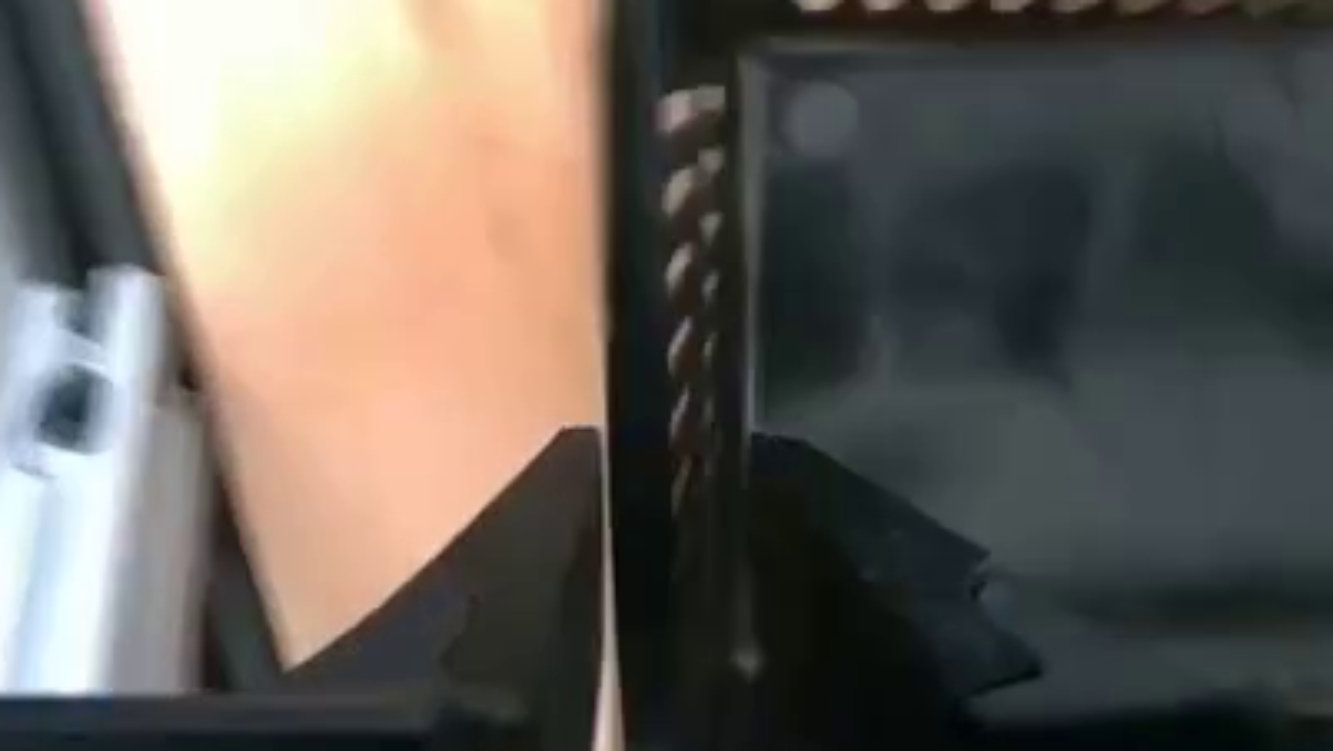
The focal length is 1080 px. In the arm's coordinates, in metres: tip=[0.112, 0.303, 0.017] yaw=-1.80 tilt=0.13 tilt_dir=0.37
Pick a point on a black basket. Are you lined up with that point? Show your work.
Black basket: pixel (1135, 230)
Going straight down, the gripper lands at: (688, 463)
Gap right in the picture: about 0.060 m
Gap up in the picture: about 0.016 m
Picture right, in the arm's axes = (cos(yaw), sin(yaw)) = (cos(-1.80), sin(-1.80)) = (-0.227, -0.974)
Picture up, in the arm's axes = (-sin(yaw), cos(yaw)) = (0.974, -0.227)
Move = gap right * picture right + gap up * picture up = 0.060 * (-0.227, -0.974) + 0.016 * (0.974, -0.227) = (0.002, -0.062) m
New position = tip + move = (0.112, 0.303) + (0.002, -0.062) = (0.114, 0.241) m
Length of the move = sqrt(0.002^2 + (-0.062)^2) = 0.062 m
Lined up (within 0.02 m)? 0.062 >= 0.02, so no
